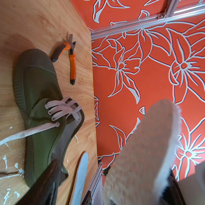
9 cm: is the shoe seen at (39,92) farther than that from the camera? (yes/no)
Yes.

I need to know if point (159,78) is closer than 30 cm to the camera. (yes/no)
No.

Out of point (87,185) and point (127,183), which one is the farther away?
Point (87,185).

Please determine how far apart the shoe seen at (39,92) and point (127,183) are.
About 19 cm.

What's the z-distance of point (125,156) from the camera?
About 9 cm.

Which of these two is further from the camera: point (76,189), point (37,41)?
Point (76,189).

